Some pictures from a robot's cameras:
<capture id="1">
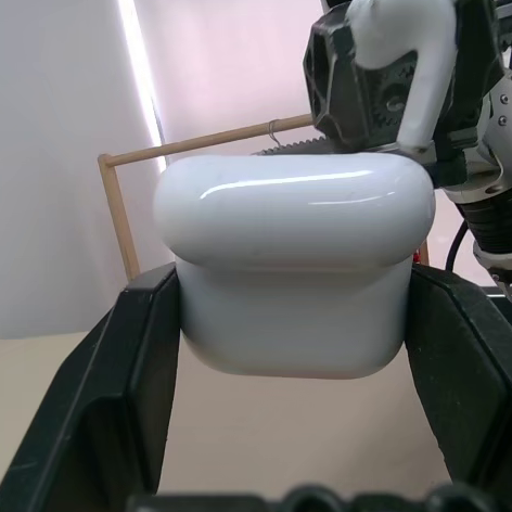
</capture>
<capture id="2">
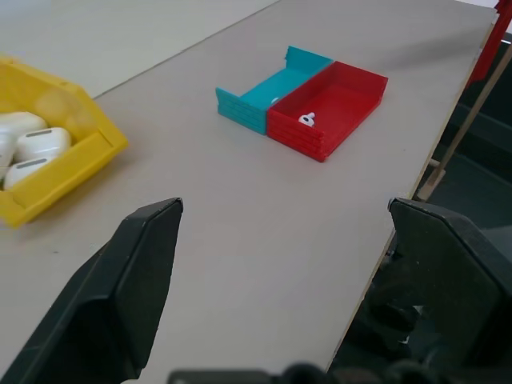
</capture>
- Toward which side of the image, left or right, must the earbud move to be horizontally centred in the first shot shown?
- left
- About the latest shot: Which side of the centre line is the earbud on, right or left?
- left
